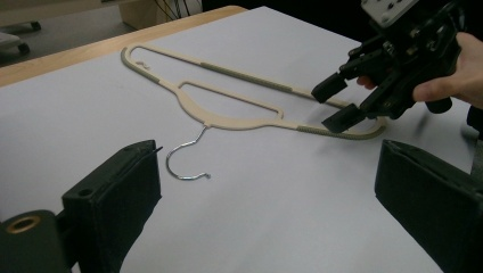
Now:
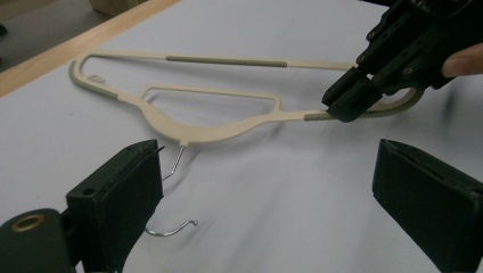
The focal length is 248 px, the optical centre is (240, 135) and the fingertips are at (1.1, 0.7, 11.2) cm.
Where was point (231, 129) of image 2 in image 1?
[243, 123]
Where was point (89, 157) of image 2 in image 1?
[133, 119]
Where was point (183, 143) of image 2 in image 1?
[207, 124]
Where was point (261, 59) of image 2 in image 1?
[274, 79]
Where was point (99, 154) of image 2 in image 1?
[141, 118]
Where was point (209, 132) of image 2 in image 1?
[226, 121]
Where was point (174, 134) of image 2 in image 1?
[200, 116]
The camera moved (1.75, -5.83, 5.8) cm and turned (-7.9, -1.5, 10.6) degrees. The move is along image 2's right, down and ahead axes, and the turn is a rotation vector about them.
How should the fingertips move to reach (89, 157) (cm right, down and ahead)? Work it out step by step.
Same point in image 1: (133, 119)
Lens distortion: small
Corrected for the turn = (133, 119) rotated by (7.9, 1.5, -10.6) degrees = (135, 104)
Shift in y = 104 - 157 = -53 px
Pixels from centre = 104 - 135 = -31 px
Depth = (focal length * move down - pixels from centre * move ahead) / shift = (248 * (-5.83) - (-31) * 5.8) / (-53) = (-1445.84 - (-179.8)) / (-53) = -1266.04 / (-53) = 23.9 cm
Right of the camera ≈ -14.7 cm
Down from the camera ≈ 2.1 cm
From the fingertips = (right, down, depth) - fingertips = (-14.7, 2.1, 23.9) - (1.1, 0.7, 11.2) = (-15.8, 1.4, 12.7) cm
Between the fingers? no
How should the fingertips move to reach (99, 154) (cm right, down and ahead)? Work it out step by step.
Same point in image 1: (141, 118)
Lens distortion: small
Corrected for the turn = (141, 118) rotated by (7.9, 1.5, -10.6) degrees = (143, 102)
Shift in y = 102 - 154 = -52 px
Pixels from centre = 102 - 135 = -33 px
Depth = (focal length * move down - pixels from centre * move ahead) / shift = (248 * (-5.83) - (-33) * 5.8) / (-52) = (-1445.84 - (-191.4)) / (-52) = -1254.44 / (-52) = 24.1 cm
Right of the camera ≈ -13.8 cm
Down from the camera ≈ 1.8 cm
From the fingertips = (right, down, depth) - fingertips = (-13.8, 1.8, 24.1) - (1.1, 0.7, 11.2) = (-14.9, 1.1, 12.9) cm
Between the fingers? no
